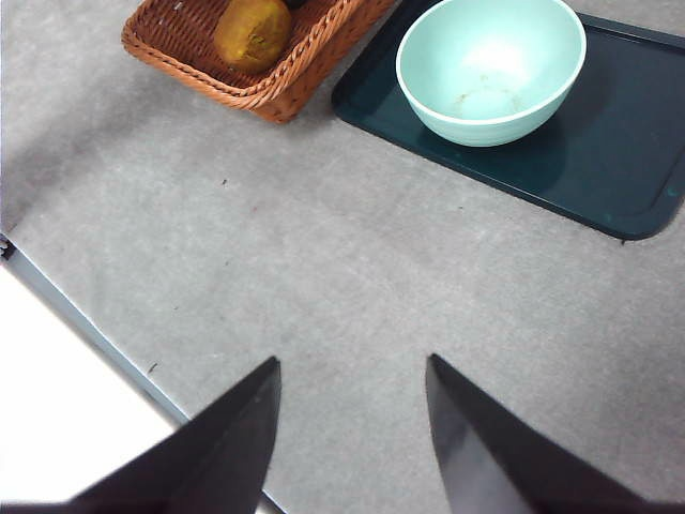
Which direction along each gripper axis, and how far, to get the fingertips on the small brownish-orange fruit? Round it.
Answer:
Approximately 8 centimetres to the left, 10 centimetres up and 34 centimetres forward.
